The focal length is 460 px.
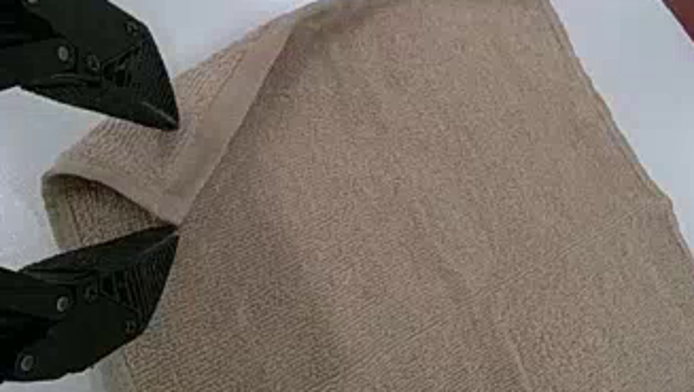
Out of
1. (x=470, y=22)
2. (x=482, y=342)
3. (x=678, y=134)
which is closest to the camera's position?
(x=482, y=342)

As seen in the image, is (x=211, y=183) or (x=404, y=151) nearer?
(x=211, y=183)

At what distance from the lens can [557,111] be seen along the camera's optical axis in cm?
30.3

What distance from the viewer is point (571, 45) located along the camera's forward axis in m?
0.328

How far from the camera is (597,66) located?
0.332 metres

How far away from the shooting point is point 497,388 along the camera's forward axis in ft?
0.750

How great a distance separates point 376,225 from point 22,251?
15.3 centimetres

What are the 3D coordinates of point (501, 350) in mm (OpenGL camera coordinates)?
(78, -78, -235)

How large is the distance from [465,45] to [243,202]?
0.179 m

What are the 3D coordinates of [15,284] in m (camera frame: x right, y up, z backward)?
(-0.076, -0.020, -0.103)

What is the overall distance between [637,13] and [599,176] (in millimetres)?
171

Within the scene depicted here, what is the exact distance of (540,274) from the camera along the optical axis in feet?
0.847

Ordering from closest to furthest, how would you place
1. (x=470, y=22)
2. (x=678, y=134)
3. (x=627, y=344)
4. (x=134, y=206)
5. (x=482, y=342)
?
(x=134, y=206) < (x=482, y=342) < (x=627, y=344) < (x=470, y=22) < (x=678, y=134)

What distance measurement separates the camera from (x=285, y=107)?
23.6 centimetres

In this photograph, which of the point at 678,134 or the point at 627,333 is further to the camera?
the point at 678,134

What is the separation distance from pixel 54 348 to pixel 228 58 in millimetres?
155

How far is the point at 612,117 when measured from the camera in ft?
1.045

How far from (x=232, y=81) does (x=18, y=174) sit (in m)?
0.099

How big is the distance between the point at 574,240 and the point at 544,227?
2.1cm

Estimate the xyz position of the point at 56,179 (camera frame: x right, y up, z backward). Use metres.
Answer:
(-0.121, 0.007, -0.187)

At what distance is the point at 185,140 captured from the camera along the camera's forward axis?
0.665ft

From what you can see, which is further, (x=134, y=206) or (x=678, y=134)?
(x=678, y=134)

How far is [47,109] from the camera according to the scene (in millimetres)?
196
